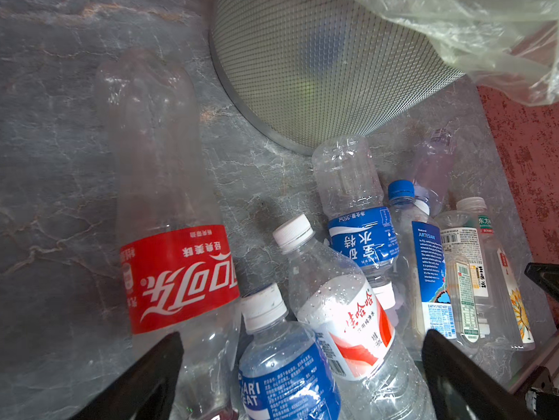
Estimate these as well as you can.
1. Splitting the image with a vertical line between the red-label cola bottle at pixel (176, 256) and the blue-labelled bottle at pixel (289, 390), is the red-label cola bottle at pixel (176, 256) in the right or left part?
Left
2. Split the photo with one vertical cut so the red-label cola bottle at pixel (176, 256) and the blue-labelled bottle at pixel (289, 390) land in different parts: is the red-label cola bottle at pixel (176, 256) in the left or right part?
Left
